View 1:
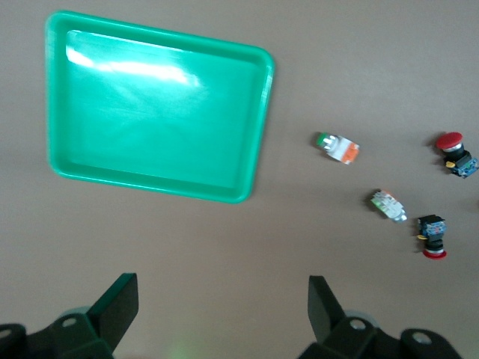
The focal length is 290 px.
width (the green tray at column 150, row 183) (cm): 34
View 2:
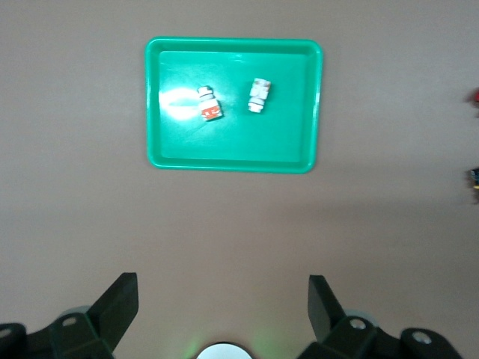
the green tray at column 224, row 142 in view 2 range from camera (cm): 60
